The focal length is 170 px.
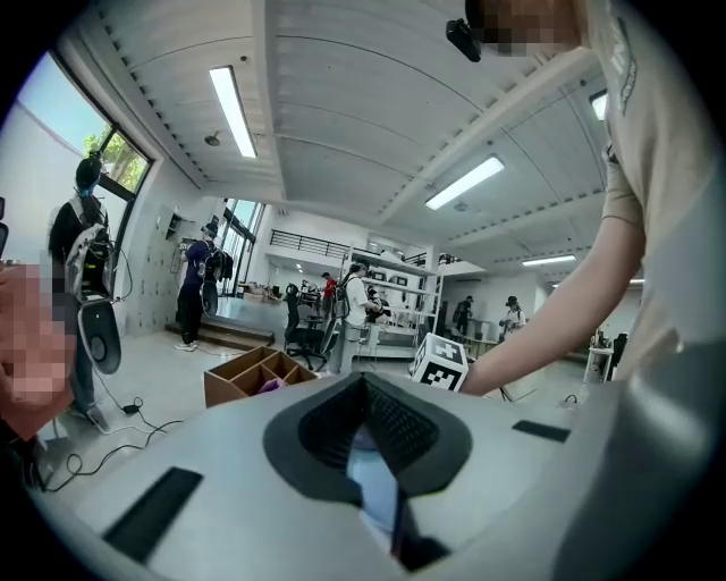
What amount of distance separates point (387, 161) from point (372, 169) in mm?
272

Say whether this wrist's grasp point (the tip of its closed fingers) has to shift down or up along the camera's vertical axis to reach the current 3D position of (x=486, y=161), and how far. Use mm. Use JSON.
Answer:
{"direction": "up", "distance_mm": 1273}

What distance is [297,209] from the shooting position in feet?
10.193

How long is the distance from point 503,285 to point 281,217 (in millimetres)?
7013

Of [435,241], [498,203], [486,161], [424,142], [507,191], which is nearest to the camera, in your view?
[486,161]

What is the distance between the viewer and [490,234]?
9.336 feet

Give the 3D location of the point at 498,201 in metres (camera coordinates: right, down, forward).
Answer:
(2.129, -1.350, 2.078)

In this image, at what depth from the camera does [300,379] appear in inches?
15.23

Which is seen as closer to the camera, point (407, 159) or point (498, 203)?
point (407, 159)

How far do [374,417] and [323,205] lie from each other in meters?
3.587

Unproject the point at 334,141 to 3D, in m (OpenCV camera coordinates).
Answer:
(-0.333, -1.778, 1.686)

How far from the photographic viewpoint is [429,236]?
151.09 inches

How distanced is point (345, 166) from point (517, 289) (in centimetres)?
545.8

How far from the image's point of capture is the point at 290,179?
2509 millimetres

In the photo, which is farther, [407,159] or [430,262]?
[430,262]

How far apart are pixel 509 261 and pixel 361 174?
14.344 ft

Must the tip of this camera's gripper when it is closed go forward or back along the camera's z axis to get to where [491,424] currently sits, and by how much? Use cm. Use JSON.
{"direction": "back", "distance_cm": 6.9}

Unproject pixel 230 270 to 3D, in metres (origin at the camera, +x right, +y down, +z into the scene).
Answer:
(-3.450, -0.458, 3.875)

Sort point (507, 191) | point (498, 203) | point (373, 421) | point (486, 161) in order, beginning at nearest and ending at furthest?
point (373, 421)
point (486, 161)
point (507, 191)
point (498, 203)

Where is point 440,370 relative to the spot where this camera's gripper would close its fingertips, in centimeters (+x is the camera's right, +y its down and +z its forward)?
(10.6, 6.6, 11.1)

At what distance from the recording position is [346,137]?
63.90 inches

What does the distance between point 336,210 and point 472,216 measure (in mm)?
2598

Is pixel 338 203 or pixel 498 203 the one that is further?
pixel 338 203

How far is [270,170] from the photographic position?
2.304m

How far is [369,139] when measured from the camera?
5.272ft

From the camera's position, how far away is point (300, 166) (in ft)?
7.143

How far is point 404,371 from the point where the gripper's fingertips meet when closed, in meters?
2.942
